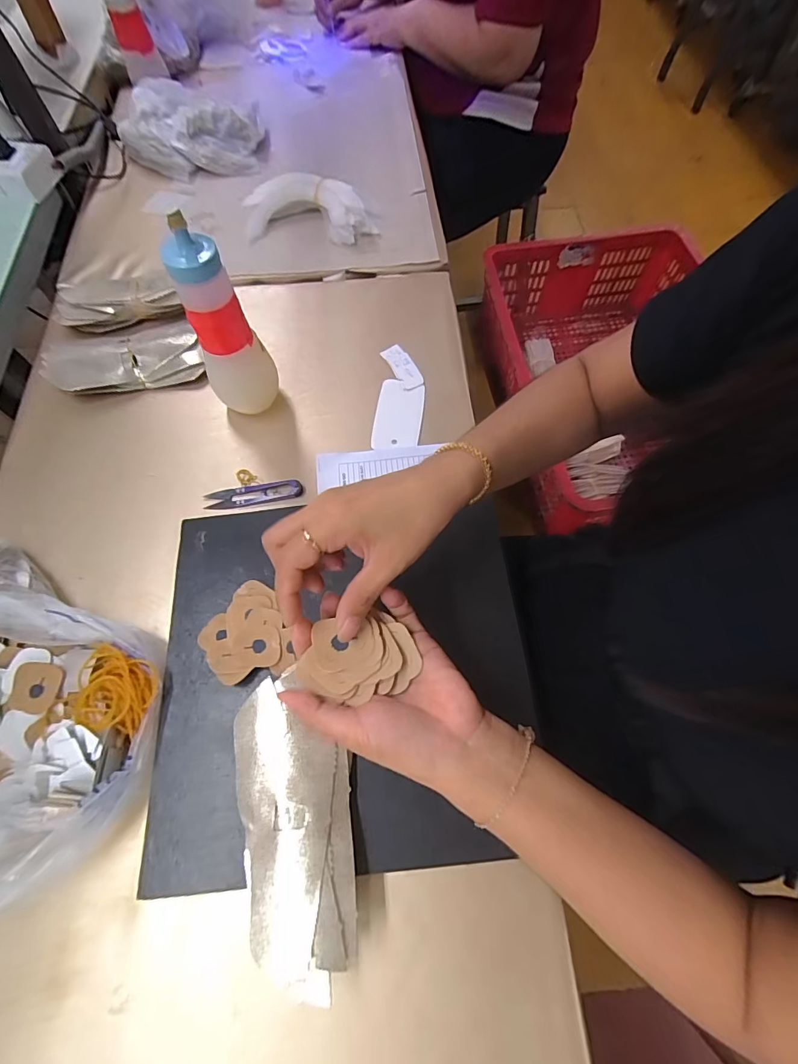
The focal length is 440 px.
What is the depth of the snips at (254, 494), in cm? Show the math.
Opposite edges: (207, 504), (302, 486)
Real size ≈ 10.2 cm
Apparent size = √((302 - 207)² + (504 - 486)²) = 97 px
Depth = focal length · real size / apparent size = 440 · 10.2 / 97 = 46.3 cm
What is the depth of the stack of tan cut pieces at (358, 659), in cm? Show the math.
Opposite edges: (295, 662), (422, 661)
Real size ≈ 8.3 cm
Apparent size = √((422 - 295)² + (662 - 661)²) = 127 px
Depth = focal length · real size / apparent size = 440 · 8.3 / 127 = 28.8 cm
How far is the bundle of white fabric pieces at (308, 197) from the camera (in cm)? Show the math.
Opposite edges: (243, 205), (368, 211)
Real size ≈ 17.7 cm
Apparent size = √((368 - 243)² + (211 - 205)²) = 125 px
Depth = focal length · real size / apparent size = 440 · 17.7 / 125 = 62.3 cm
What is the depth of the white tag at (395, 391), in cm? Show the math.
Opposite edges: (398, 344), (386, 449)
Real size ≈ 12.5 cm
Apparent size = √((398 - 386)² + (449 - 344)²) = 106 px
Depth = focal length · real size / apparent size = 440 · 12.5 / 106 = 51.9 cm
